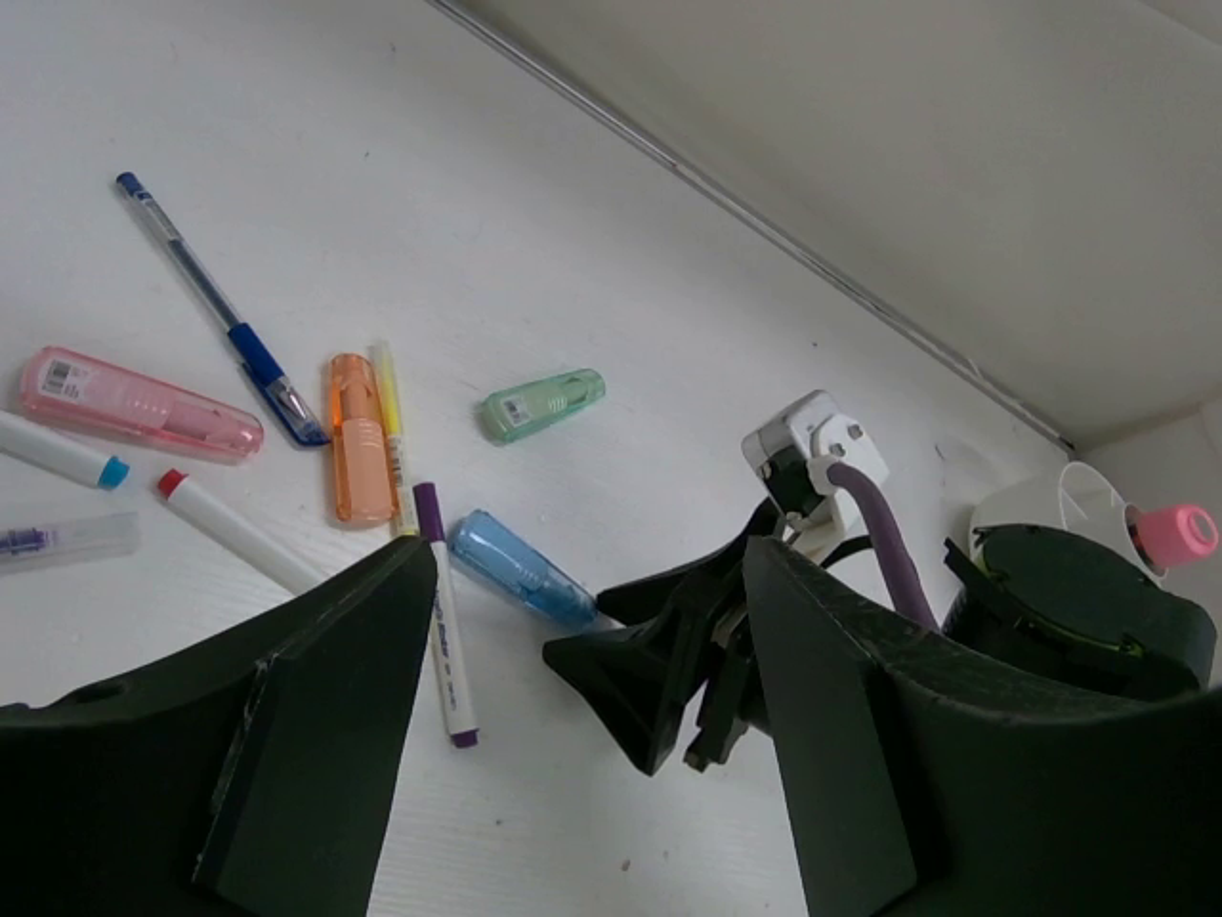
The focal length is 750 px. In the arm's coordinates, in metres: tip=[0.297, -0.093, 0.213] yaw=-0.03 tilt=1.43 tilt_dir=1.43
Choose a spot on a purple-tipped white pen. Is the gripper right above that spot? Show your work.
Purple-tipped white pen: pixel (443, 635)
Spot straight below the gripper: (310, 715)
Error right in the image ~ 0.051 m
Error up in the image ~ 0.040 m
Image right, in the arm's axes = (cos(yaw), sin(yaw)) = (cos(-0.03), sin(-0.03)) = (1.000, -0.030)
Image up, in the arm's axes = (-sin(yaw), cos(yaw)) = (0.030, 1.000)
Move = error right * image right + error up * image up = 0.051 * (1.000, -0.030) + 0.040 * (0.030, 1.000) = (0.052, 0.038) m
Target = tip + move = (0.297, -0.093) + (0.052, 0.038) = (0.349, -0.055) m
Distance to move = sqrt(0.052**2 + 0.038**2) = 0.064 m
Lined up (within 0.02 m)? 0.064 >= 0.02, so no
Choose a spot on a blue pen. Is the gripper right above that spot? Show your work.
Blue pen: pixel (260, 363)
Spot straight below the gripper: (310, 715)
Error right in the image ~ -0.051 m
Error up in the image ~ 0.145 m
Image right, in the arm's axes = (cos(yaw), sin(yaw)) = (cos(-0.03), sin(-0.03)) = (1.000, -0.030)
Image up, in the arm's axes = (-sin(yaw), cos(yaw)) = (0.030, 1.000)
Move = error right * image right + error up * image up = -0.051 * (1.000, -0.030) + 0.145 * (0.030, 1.000) = (-0.047, 0.147) m
Target = tip + move = (0.297, -0.093) + (-0.047, 0.147) = (0.250, 0.054) m
Distance to move = sqrt((-0.047)**2 + 0.147**2) = 0.154 m
Lined up (within 0.02 m)? 0.154 >= 0.02, so no
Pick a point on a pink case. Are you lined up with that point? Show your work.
Pink case: pixel (69, 390)
Spot straight below the gripper: (310, 715)
Error right in the image ~ -0.112 m
Error up in the image ~ 0.104 m
Image right, in the arm's axes = (cos(yaw), sin(yaw)) = (cos(-0.03), sin(-0.03)) = (1.000, -0.030)
Image up, in the arm's axes = (-sin(yaw), cos(yaw)) = (0.030, 1.000)
Move = error right * image right + error up * image up = -0.112 * (1.000, -0.030) + 0.104 * (0.030, 1.000) = (-0.109, 0.107) m
Target = tip + move = (0.297, -0.093) + (-0.109, 0.107) = (0.188, 0.014) m
Distance to move = sqrt((-0.109)**2 + 0.107**2) = 0.153 m
Lined up (within 0.02 m)? 0.153 >= 0.02, so no
